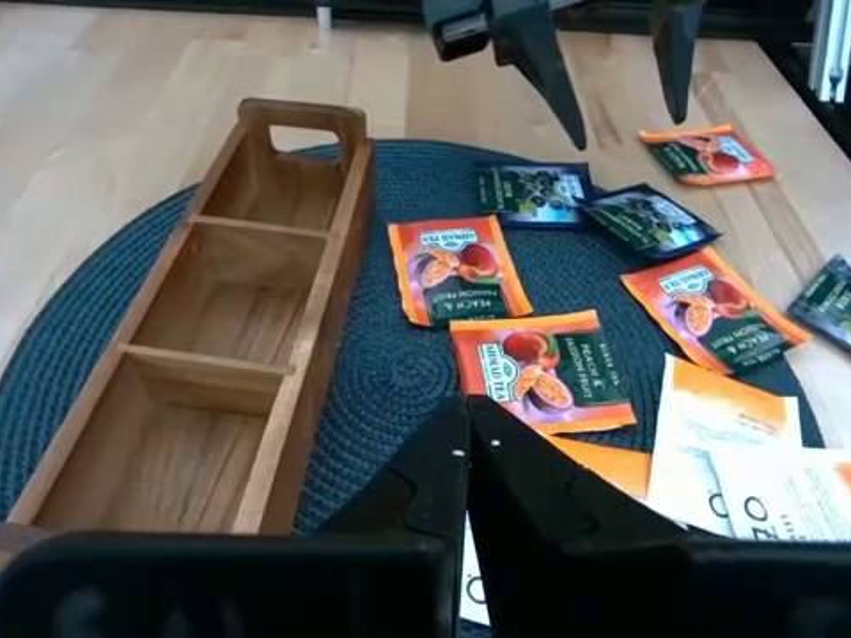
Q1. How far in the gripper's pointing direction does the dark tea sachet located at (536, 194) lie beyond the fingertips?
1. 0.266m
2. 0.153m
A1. 1. 0.266m

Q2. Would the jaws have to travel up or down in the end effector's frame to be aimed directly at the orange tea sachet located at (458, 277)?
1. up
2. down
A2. 2. down

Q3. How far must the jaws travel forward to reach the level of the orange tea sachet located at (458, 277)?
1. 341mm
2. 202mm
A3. 2. 202mm

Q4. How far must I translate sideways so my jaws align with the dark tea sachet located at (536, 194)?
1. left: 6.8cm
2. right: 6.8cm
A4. 2. right: 6.8cm

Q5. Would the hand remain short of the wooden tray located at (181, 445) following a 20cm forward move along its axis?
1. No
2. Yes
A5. 1. No

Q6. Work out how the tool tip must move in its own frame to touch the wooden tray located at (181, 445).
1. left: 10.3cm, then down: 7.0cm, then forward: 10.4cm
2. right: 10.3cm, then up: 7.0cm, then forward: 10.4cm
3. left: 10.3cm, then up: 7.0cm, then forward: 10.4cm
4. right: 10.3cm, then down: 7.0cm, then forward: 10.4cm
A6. 1. left: 10.3cm, then down: 7.0cm, then forward: 10.4cm

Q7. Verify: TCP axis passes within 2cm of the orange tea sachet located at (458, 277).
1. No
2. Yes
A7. 1. No

